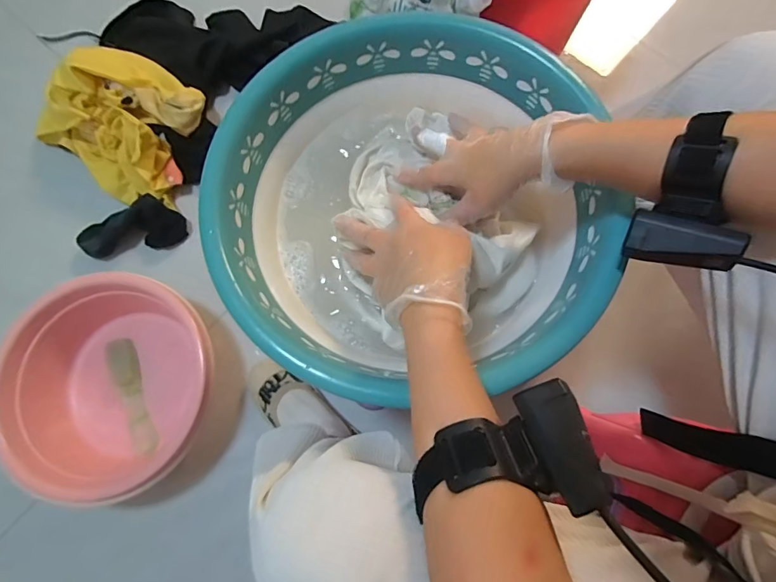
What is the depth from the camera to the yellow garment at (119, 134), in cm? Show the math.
Edges: (47, 86), (196, 128)
True size parallel to the image plane: about 27.0 cm
Size in pixels = sqrt((196 - 47)^2 + (128 - 86)^2) = 155 px
Focal length: about 430 px
Depth = focal length * true size / size in pixels = 430 * 27.0 / 155 = 74.9 cm
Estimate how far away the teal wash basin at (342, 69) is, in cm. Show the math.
Edges: (198, 209), (633, 209)
True size parallel to the image plane: about 42.6 cm
Size in pixels = 633 - 198 = 435 px
Depth = focal length * true size / size in pixels = 430 * 42.6 / 435 = 42.1 cm
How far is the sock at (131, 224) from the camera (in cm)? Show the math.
Edges: (76, 238), (187, 220)
True size parallel to the image plane: about 19.6 cm
Size in pixels = sqrt((187 - 76)^2 + (238 - 220)^2) = 112 px
Depth = focal length * true size / size in pixels = 430 * 19.6 / 112 = 75.2 cm
